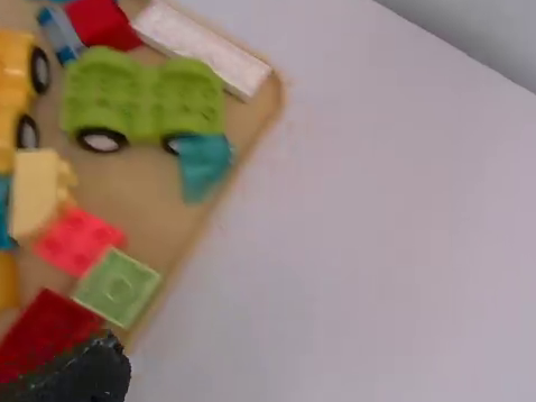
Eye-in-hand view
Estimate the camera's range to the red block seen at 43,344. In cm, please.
21.2
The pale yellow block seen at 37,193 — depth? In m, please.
0.227
